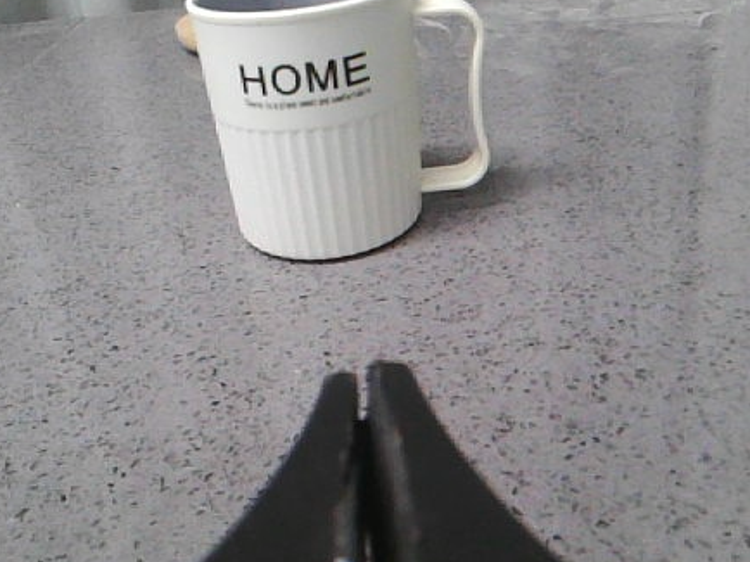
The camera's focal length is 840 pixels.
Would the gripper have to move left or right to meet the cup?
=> left
